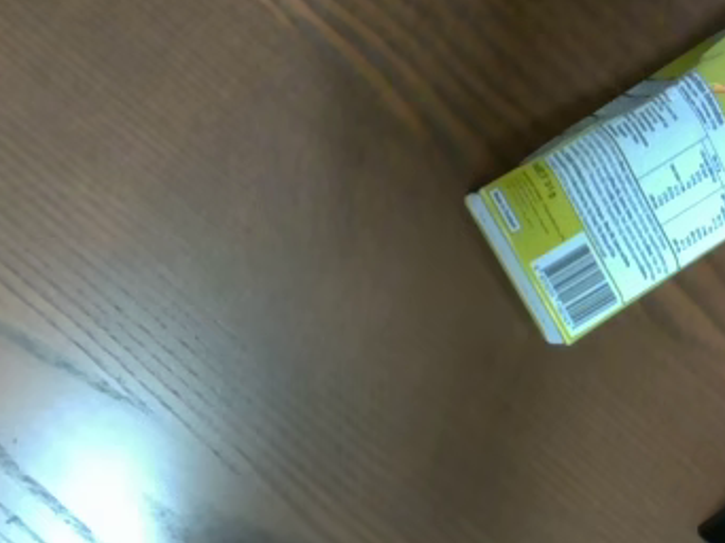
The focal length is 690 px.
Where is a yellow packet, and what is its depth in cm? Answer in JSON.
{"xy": [715, 143], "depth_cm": 28.7}
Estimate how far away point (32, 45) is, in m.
0.313
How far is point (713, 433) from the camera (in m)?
0.337
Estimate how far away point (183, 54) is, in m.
0.313
